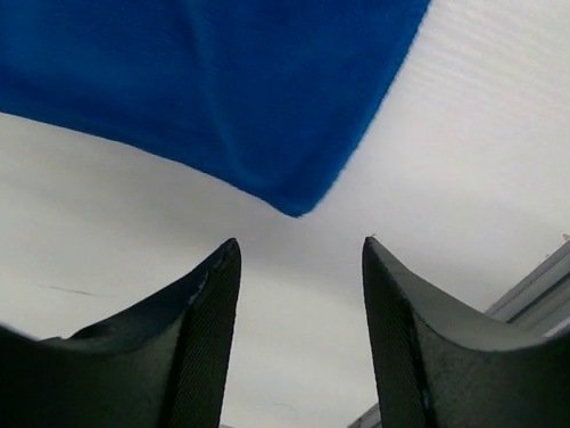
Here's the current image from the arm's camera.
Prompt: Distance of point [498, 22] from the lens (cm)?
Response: The depth is 13.9 cm.

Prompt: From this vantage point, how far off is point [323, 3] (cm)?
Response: Looks like 13.7 cm.

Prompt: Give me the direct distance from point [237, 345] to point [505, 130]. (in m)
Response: Somewhere around 0.203 m.

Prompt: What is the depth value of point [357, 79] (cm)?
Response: Roughly 15.5 cm from the viewpoint.

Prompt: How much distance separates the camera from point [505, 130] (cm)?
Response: About 16.6 cm from the camera.

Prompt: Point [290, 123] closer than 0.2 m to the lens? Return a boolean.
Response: True

